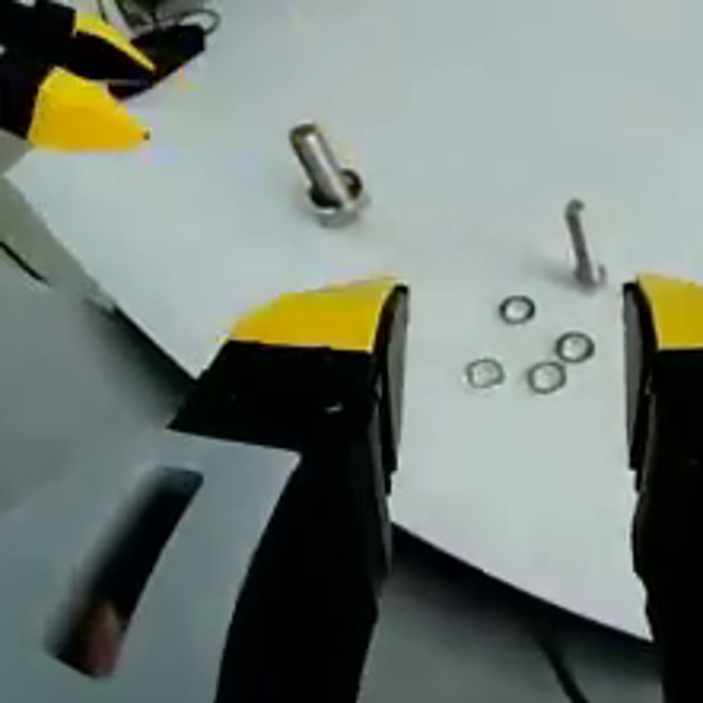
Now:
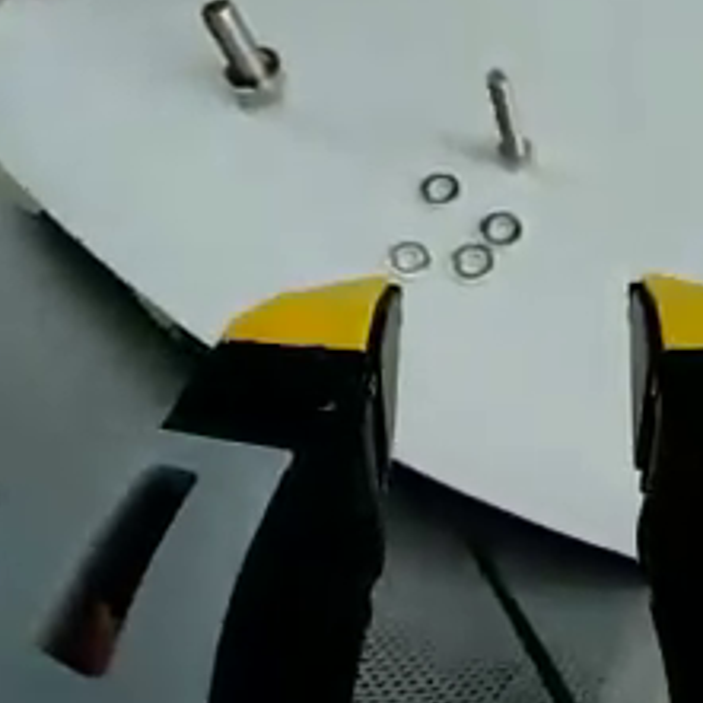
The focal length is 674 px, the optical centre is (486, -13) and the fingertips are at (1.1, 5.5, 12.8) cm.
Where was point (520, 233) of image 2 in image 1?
[592, 352]
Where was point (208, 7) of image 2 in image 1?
[294, 132]
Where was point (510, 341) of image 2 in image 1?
[579, 448]
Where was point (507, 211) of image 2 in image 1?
[581, 331]
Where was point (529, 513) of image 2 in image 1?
[585, 613]
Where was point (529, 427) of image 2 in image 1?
[595, 532]
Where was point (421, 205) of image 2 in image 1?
[499, 324]
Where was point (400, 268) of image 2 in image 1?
[475, 383]
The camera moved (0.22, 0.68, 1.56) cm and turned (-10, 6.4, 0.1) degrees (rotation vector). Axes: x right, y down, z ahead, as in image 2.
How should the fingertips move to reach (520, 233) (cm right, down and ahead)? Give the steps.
Same point in image 1: (592, 352)
Lens distortion: too large to triangulate
Depth by eye: about 28.4 cm
Right of the camera: about 1.5 cm
Down from the camera: about 10.9 cm
From the fingertips = (right, down, depth) - fingertips = (1.5, 10.9, 28.4) - (1.1, 5.5, 12.8) = (0.4, 5.4, 15.6) cm
Would the fingertips close on that exact spot? no
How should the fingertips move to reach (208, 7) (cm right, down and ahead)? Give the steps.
Same point in image 1: (294, 132)
Lens distortion: too large to triangulate
Depth by eye: about 33.7 cm
Right of the camera: about -14.8 cm
Down from the camera: about 1.1 cm
From the fingertips = (right, down, depth) - fingertips = (-14.8, 1.1, 33.7) - (1.1, 5.5, 12.8) = (-15.9, -4.4, 20.9) cm
Would the fingertips close on that exact spot? no
